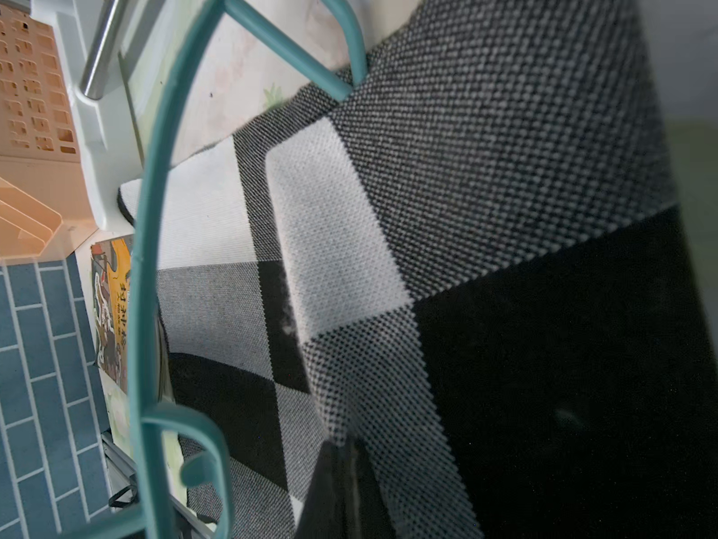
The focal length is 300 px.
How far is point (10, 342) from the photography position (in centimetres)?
49.3

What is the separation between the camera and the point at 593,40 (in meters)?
0.080

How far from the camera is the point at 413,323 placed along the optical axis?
4.05 inches

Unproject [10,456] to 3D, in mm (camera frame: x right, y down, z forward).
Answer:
(-617, 306, 477)

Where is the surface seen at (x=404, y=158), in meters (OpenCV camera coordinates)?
(0.014, -0.032, 0.097)

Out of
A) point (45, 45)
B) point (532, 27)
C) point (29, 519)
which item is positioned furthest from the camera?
point (29, 519)

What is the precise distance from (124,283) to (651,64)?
443 mm

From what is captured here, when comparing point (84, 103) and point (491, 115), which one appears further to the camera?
point (84, 103)

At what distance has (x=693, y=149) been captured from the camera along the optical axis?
0.270 feet

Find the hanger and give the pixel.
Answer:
[142, 280]

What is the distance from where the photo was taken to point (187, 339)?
0.251 metres

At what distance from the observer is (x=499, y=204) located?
0.281 feet

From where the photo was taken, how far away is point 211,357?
227 mm

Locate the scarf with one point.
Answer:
[505,233]

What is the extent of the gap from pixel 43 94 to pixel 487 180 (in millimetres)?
512

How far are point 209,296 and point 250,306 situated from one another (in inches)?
2.04

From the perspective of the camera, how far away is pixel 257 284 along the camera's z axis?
0.180m

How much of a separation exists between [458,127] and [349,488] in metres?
0.092

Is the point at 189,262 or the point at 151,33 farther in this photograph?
the point at 151,33
